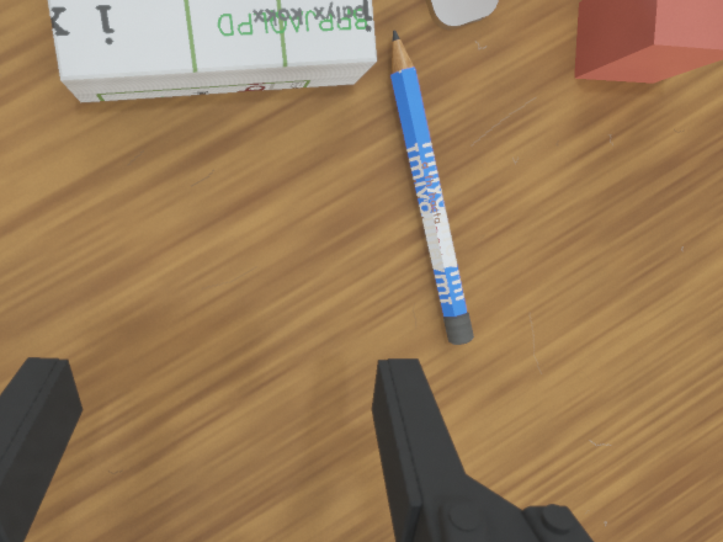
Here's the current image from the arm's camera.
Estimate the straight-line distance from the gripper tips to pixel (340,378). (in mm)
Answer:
74mm.
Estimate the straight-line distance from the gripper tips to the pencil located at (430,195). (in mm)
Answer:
100mm.
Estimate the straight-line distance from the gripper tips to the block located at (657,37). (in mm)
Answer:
164mm.
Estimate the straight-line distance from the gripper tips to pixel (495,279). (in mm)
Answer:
119mm.
